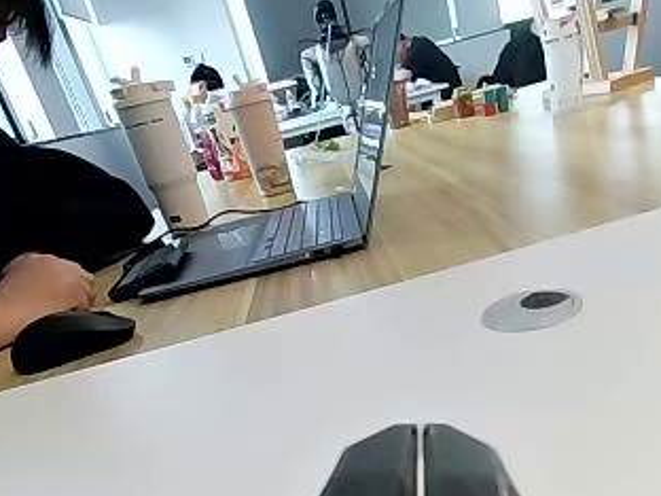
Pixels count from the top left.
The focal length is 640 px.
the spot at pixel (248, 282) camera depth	0.612 meters
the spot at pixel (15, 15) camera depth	0.698 meters
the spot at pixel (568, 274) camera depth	0.368 meters
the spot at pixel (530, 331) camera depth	0.314 meters
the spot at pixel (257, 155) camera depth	1.013 meters
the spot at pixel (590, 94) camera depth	1.164 meters
